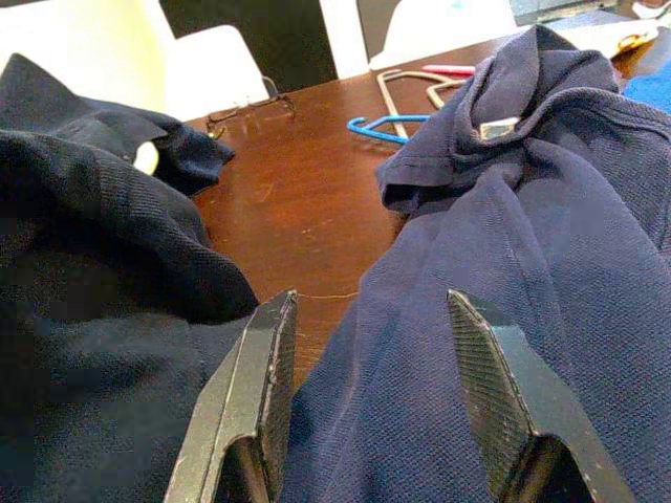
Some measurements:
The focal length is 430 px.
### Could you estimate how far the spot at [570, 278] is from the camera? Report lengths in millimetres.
171

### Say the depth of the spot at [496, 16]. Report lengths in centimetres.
93.2

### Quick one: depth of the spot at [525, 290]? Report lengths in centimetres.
17.4

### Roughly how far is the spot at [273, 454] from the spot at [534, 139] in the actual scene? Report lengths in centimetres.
23.3

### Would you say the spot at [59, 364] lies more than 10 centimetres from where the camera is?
Yes

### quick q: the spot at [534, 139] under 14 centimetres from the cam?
No

